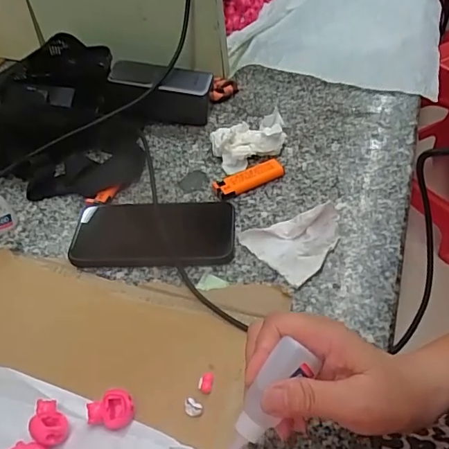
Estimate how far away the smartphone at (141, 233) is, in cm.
47.0
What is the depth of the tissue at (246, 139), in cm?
55.7
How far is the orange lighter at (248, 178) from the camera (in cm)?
52.3
